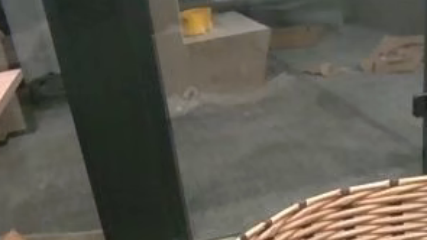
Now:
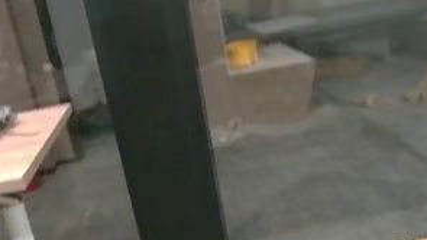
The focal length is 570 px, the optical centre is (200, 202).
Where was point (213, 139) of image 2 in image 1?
[169, 108]
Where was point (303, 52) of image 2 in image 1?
[257, 21]
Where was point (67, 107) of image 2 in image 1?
[17, 73]
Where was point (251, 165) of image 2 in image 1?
[208, 132]
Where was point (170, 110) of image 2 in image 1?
[125, 76]
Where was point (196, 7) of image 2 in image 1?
out of view
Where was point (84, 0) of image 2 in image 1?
out of view
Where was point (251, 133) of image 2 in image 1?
[208, 99]
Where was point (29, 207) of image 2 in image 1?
out of view
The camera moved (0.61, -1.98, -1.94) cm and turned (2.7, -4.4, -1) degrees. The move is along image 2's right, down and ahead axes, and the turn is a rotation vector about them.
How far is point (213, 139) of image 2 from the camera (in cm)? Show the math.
Match in image 1: (169, 108)
Lens distortion: small
Without the rotation = (169, 108) rotated by (-2.7, 4.4, 1) degrees = (214, 135)
Disparity in y = 135 − 139 = -4 px, too small to triangulate
Depth by eye ≈ 185.1 cm
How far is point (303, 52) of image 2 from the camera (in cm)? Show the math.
Match in image 1: (257, 21)
Lens distortion: small
Without the rotation = (257, 21) rotated by (-2.7, 4.4, 1) degrees = (303, 50)
Disparity in y = 50 − 52 = -2 px, too small to triangulate
Depth by eye ≈ 177.3 cm
